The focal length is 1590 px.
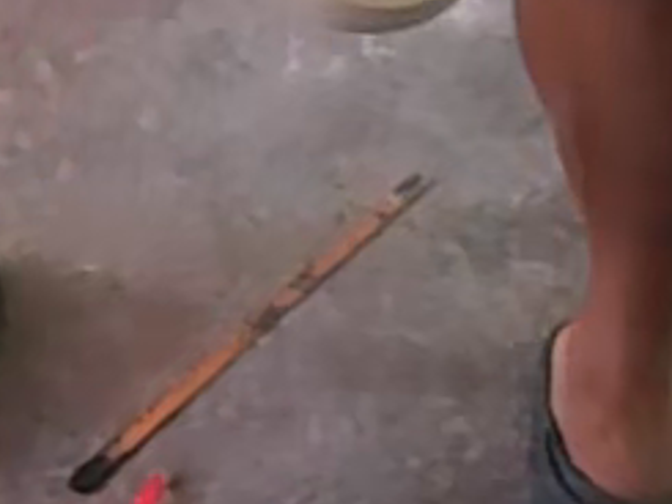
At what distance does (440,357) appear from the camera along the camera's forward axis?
0.996 m

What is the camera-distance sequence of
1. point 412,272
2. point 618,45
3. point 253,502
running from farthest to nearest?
point 412,272 > point 253,502 > point 618,45

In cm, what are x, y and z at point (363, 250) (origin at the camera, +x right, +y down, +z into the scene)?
(1.8, -0.1, 102.6)

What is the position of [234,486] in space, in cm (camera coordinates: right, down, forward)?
(-6.0, 13.9, 93.4)

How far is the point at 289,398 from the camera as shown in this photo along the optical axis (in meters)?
0.966

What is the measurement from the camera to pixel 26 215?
1.047 meters

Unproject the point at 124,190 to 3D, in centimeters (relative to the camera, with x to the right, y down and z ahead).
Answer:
(-14.0, -4.1, 105.3)

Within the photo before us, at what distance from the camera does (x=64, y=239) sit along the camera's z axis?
1.036 meters

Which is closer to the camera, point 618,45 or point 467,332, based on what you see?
point 618,45

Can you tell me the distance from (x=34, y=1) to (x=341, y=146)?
25.6 centimetres

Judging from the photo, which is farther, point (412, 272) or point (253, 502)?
point (412, 272)

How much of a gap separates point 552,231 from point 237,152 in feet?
0.712

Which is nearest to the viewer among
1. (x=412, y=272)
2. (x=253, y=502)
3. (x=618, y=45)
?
(x=618, y=45)

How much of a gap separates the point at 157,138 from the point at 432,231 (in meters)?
0.194

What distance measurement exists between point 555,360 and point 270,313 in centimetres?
18.6

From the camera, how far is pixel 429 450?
3.105 ft

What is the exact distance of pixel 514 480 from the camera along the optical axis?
0.911m

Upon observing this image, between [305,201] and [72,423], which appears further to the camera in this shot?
[305,201]

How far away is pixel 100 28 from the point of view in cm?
113.9

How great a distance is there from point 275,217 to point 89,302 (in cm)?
13.7

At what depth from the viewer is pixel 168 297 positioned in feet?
3.285

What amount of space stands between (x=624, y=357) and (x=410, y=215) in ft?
0.937

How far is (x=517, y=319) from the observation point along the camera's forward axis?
1039mm
